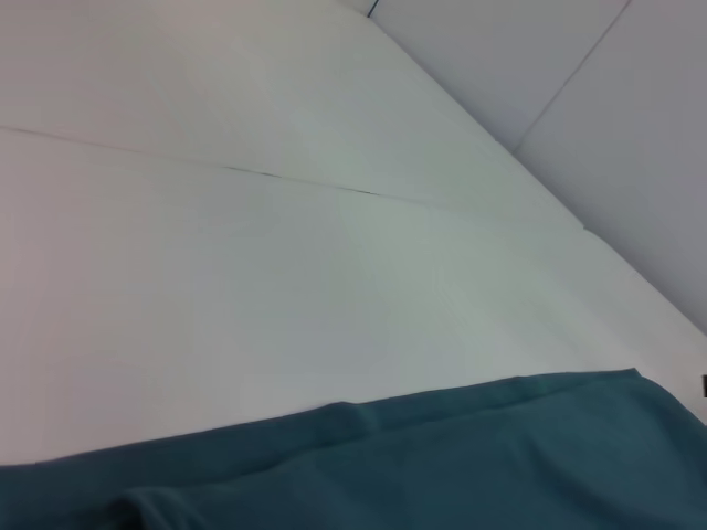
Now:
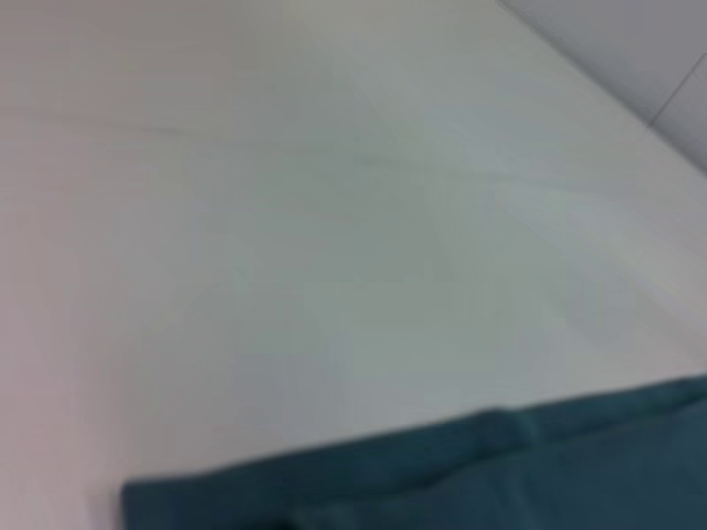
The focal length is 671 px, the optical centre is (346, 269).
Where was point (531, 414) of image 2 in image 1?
[372, 408]
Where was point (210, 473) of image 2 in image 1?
[45, 460]
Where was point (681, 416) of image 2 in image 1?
[510, 412]
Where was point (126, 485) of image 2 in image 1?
out of view
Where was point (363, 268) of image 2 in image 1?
[224, 271]
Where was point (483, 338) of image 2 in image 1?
[335, 339]
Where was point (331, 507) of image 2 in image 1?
[166, 490]
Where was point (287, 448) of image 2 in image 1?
[128, 438]
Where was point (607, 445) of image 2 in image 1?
[438, 436]
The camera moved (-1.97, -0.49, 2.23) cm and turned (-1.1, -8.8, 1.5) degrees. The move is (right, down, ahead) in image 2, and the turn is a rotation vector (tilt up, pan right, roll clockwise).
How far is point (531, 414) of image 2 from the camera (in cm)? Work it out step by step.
Match in image 1: (372, 408)
Lens distortion: small
With the camera's turn undone = (372, 408) rotated by (1.1, 8.8, -1.5) degrees = (480, 395)
Parallax in x = 480 - 531 = -51 px
Pixels from centre = 480 - 346 = 134 px
Depth = (focal length · move right - pixels from centre · move ahead) / parallax = (671 · (-1.97) - 134 · 2.23) / (-51) = (-1321.87 - 298.82) / (-51) = -1620.69 / (-51) = 31.8 cm
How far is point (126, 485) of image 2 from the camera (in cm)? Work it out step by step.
Match in image 1: out of view, so can't triangulate
Depth by eye ≈ 21.3 cm
